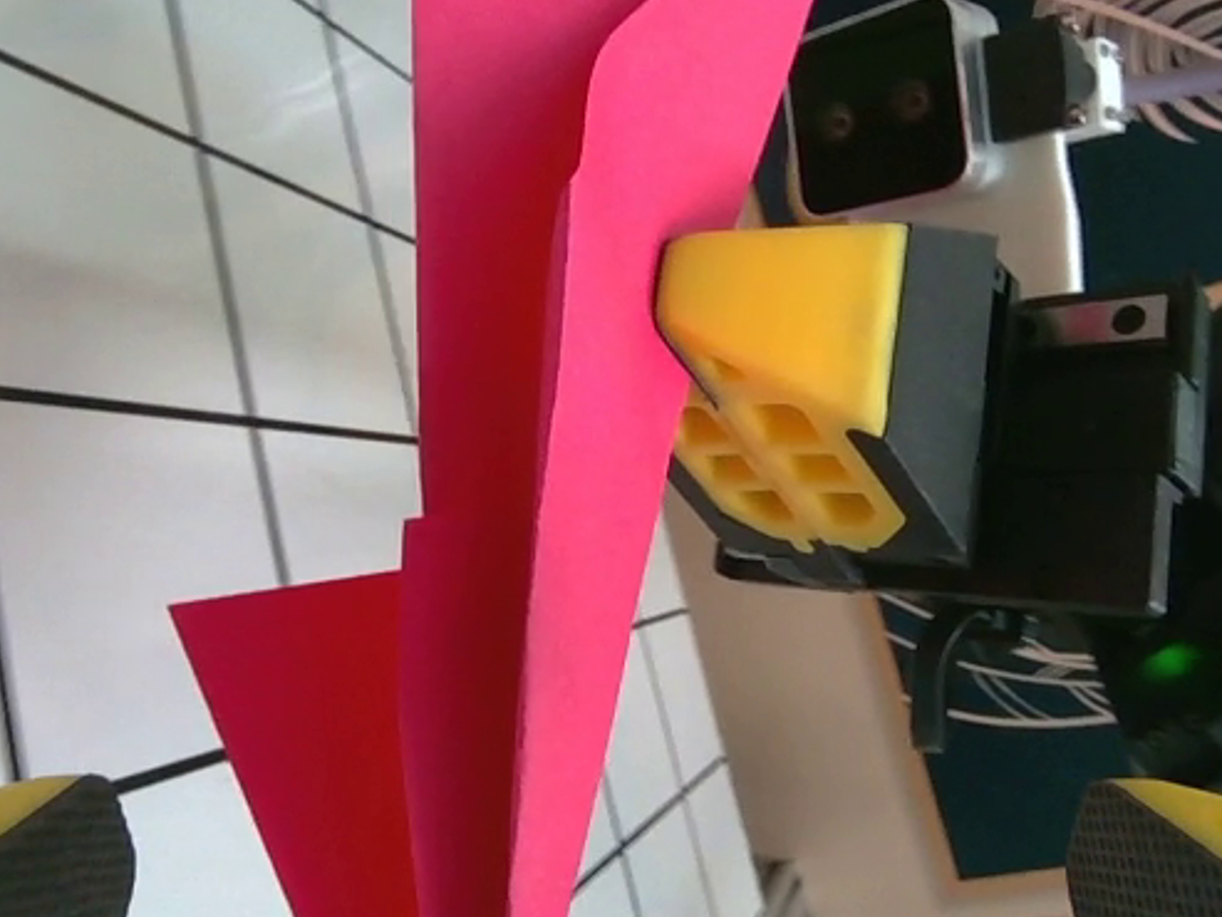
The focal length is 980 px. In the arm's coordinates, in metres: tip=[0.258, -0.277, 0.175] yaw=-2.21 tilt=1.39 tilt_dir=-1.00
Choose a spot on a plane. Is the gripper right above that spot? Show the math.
Plane: at (541, 489)
Where the gripper would land: left of the image
Error right in the image ≈ -0.001 m
Error up in the image ≈ 0.044 m
Image right, in the arm's axes = (cos(yaw), sin(yaw)) = (cos(-2.21), sin(-2.21)) = (-0.597, -0.803)
Image up, in the arm's axes = (-sin(yaw), cos(yaw)) = (0.803, -0.597)
Move = error right × image right + error up × image up = -0.001 × (-0.597, -0.803) + 0.044 × (0.803, -0.597) = (0.036, -0.025) m
Goal = tip + move = (0.258, -0.277) + (0.036, -0.025) = (0.294, -0.302) m
Distance to move = √(0.036² + (-0.025)²) = 0.044 m
Lined up (within 0.02 m)? 0.044 ≥ 0.02, so no
